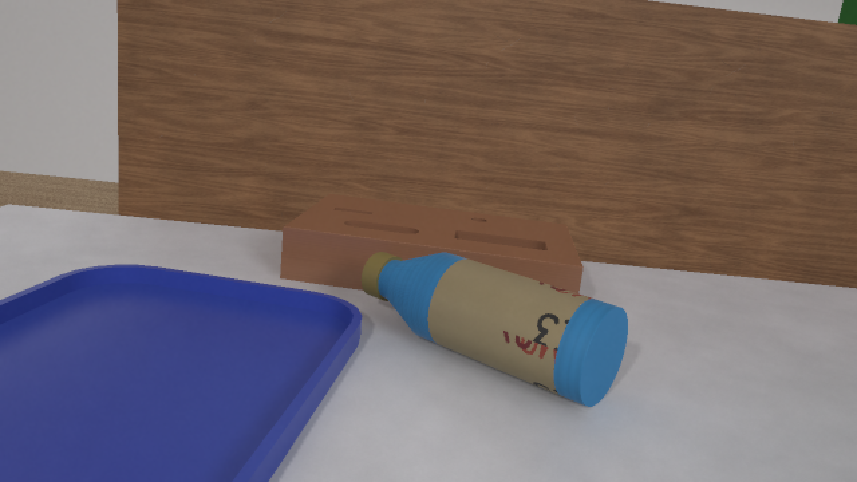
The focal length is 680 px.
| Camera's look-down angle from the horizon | 15° |
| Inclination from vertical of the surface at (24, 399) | 90° |
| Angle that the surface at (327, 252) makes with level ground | 90° |
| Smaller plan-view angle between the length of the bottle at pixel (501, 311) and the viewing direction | 53° |
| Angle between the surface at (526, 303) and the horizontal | 39° |
